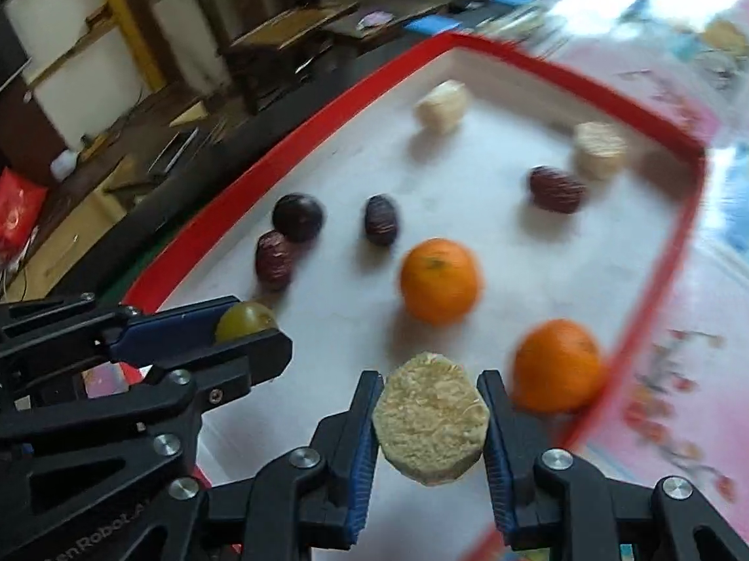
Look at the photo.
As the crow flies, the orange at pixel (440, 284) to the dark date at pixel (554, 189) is 3 in.
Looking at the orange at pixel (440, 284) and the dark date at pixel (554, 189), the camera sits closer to the orange.
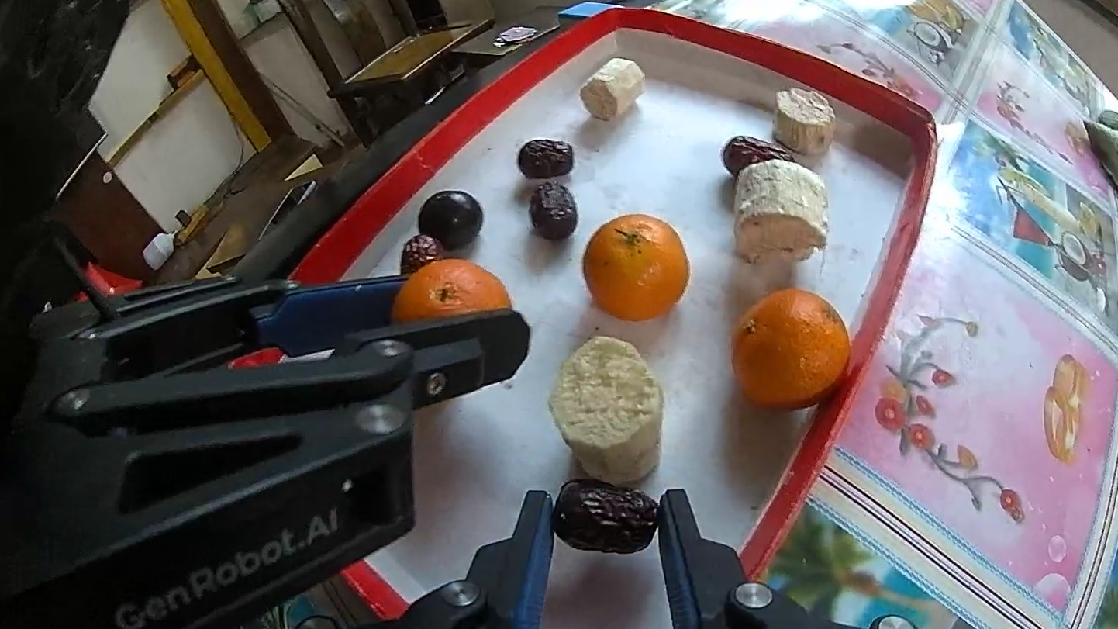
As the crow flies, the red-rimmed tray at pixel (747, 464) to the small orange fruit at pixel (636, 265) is 3 in.
